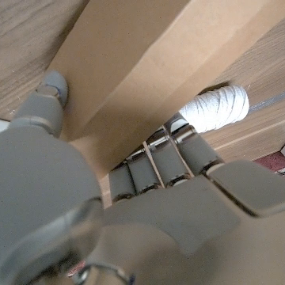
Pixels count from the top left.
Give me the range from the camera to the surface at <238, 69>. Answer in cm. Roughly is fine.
27 cm
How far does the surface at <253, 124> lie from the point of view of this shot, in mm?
404 mm
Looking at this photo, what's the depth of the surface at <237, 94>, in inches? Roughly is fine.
10 in
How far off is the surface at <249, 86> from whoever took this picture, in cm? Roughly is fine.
31 cm
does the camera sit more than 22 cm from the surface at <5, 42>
nope
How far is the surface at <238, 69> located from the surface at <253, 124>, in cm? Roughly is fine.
18 cm
